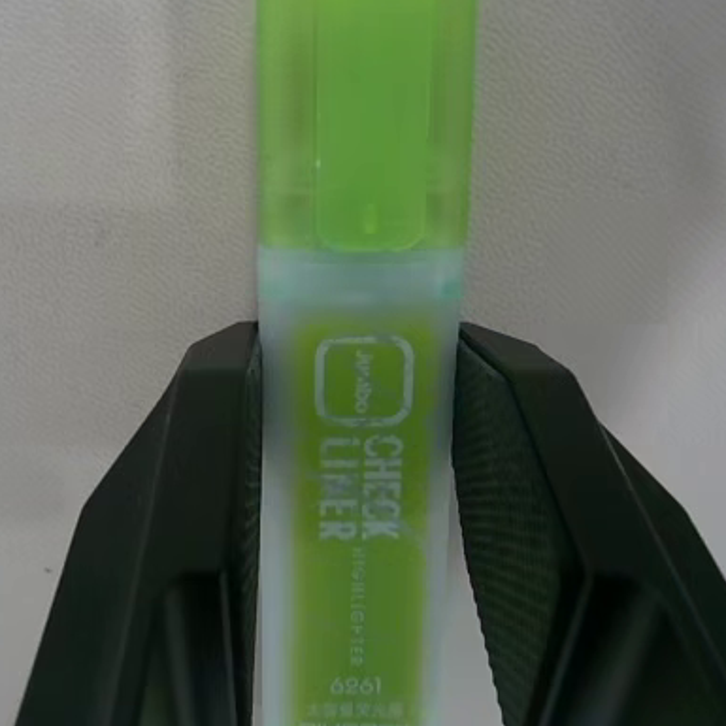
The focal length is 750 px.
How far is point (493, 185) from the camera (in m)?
0.088
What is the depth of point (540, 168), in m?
0.089
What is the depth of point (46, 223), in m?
0.093
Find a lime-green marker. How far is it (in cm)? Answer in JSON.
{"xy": [366, 21], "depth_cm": 8.3}
